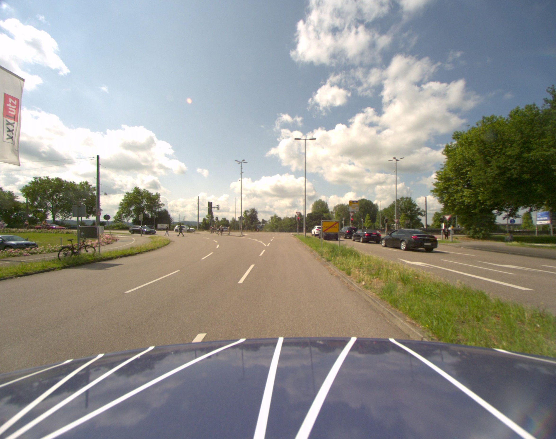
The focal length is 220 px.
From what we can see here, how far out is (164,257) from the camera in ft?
43.5

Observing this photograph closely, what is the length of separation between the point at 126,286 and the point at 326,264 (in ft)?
22.7

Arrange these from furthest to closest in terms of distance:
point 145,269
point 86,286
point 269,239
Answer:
point 269,239 → point 145,269 → point 86,286

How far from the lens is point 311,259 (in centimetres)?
1091

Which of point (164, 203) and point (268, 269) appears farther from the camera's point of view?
point (164, 203)

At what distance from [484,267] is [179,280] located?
11.8m

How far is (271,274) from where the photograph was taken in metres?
7.62

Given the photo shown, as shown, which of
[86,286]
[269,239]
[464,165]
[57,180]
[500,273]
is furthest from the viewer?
[57,180]

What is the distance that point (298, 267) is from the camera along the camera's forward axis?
894 cm

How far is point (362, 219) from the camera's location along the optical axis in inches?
2011

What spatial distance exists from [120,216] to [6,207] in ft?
117

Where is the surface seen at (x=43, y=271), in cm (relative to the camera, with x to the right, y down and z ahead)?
(-963, 215, 892)

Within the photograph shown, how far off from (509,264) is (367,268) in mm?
7904

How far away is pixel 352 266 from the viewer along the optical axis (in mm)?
7230

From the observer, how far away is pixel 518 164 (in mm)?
13010

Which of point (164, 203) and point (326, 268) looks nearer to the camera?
point (326, 268)

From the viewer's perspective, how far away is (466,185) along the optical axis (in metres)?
32.6

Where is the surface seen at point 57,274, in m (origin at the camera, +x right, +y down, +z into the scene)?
(-9.10, 2.30, 8.94)

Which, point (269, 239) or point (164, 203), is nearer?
point (269, 239)

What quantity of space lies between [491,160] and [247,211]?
70.3 metres

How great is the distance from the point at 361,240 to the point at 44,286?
2095 cm

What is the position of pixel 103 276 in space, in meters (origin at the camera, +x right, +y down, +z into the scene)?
(-6.80, 2.22, 8.40)

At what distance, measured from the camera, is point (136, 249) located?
16042 mm
